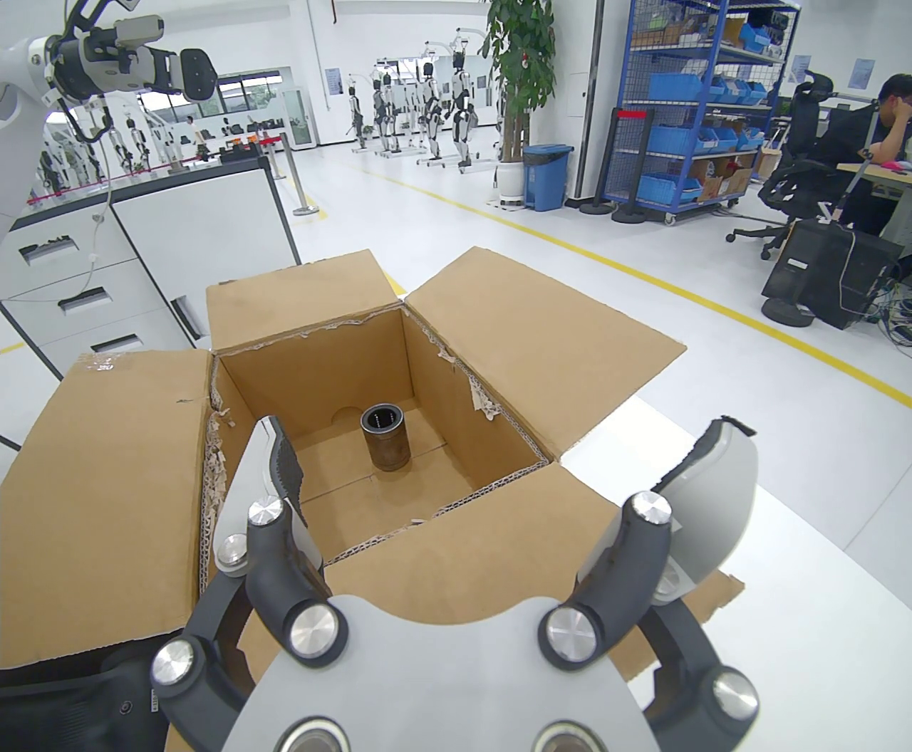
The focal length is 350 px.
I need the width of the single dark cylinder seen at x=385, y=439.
47 millimetres
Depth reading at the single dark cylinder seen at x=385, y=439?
402 millimetres
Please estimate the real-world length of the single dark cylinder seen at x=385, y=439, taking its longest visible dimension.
85 millimetres
